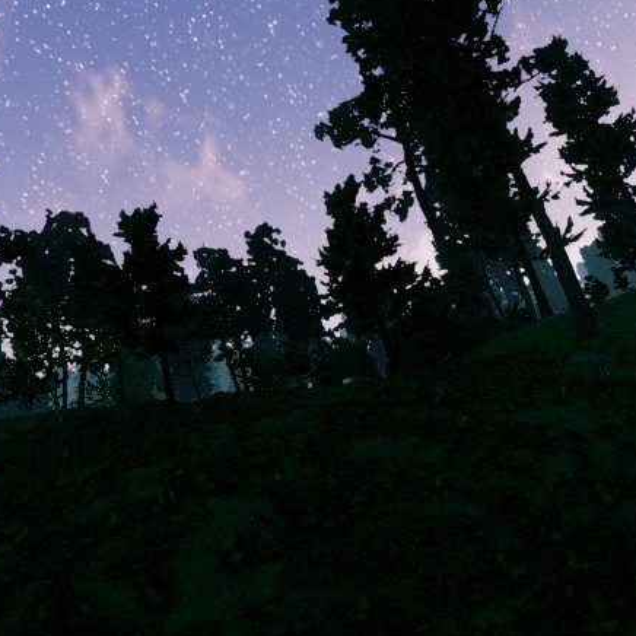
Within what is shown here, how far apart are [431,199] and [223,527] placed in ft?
237

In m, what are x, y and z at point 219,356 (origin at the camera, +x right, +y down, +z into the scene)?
(-13.71, 5.37, 68.78)

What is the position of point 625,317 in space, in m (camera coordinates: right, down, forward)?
(27.55, -0.09, 39.59)

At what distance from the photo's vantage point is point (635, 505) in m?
10.6

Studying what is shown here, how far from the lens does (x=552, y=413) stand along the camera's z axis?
18.6 m

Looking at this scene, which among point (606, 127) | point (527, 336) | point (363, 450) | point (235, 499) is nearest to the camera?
point (235, 499)

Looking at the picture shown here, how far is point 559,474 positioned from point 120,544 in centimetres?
1137

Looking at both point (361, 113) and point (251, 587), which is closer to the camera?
point (251, 587)

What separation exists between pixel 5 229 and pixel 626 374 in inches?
2252

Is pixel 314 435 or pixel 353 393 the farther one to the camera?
pixel 353 393

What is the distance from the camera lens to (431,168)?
218 ft

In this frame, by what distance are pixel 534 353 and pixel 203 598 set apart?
28541mm

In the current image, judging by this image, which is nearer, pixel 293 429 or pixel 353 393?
pixel 293 429

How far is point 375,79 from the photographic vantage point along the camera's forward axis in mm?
42540

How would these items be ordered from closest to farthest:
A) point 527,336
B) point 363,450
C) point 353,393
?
1. point 363,450
2. point 353,393
3. point 527,336

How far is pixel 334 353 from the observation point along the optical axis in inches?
1934

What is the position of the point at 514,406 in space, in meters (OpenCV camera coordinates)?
(8.00, 3.53, 18.45)

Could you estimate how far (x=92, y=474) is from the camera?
16053 mm

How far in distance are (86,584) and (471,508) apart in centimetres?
884

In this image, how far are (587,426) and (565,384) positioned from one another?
6.85 metres

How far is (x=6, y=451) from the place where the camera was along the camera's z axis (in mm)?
27528

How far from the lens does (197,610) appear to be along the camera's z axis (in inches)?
376

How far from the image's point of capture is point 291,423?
1992cm
